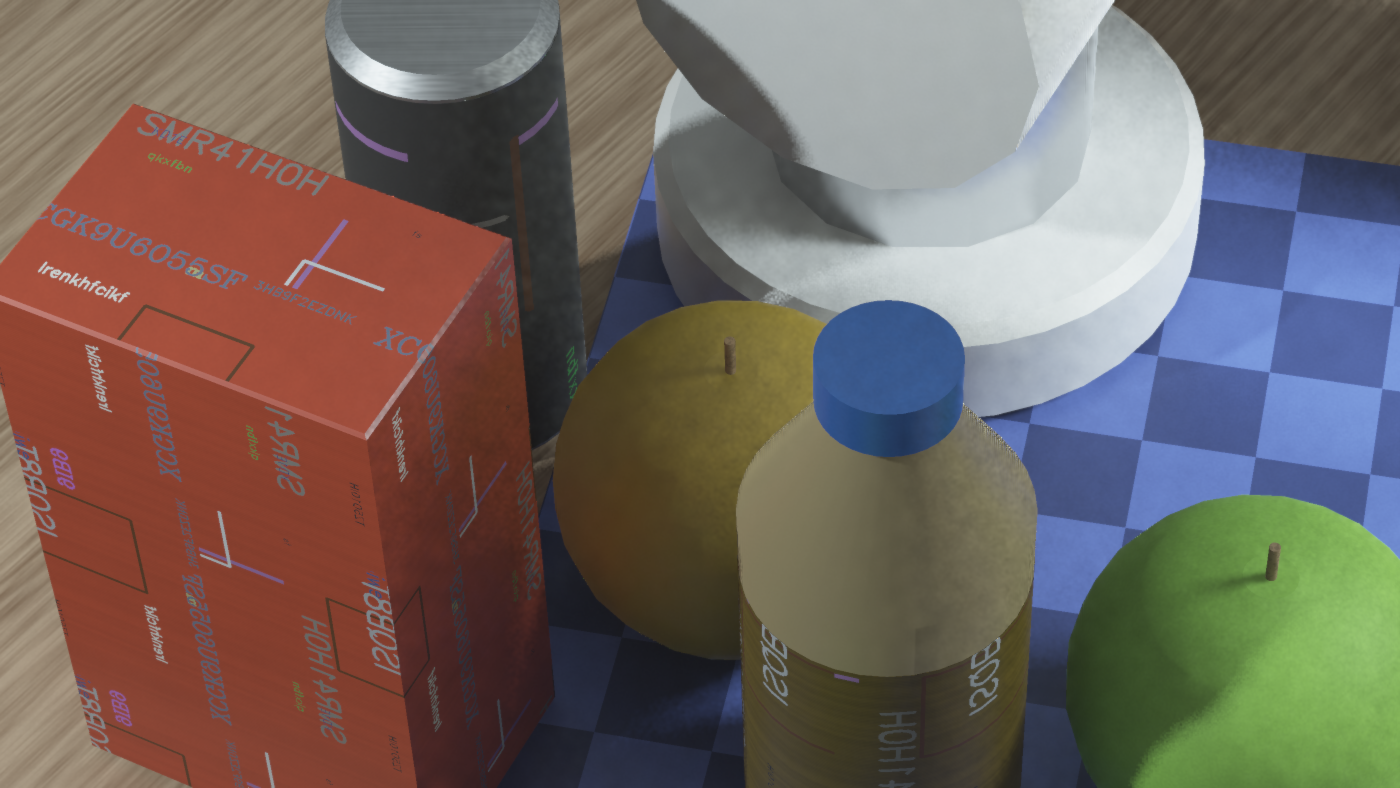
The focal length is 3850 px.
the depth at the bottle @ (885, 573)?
77.3 cm
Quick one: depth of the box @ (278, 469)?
77.3 cm
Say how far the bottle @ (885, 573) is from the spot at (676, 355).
11.7 cm
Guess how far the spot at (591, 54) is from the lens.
104.5 cm
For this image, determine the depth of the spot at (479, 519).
82.0 cm
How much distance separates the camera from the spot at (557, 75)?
87.2 cm
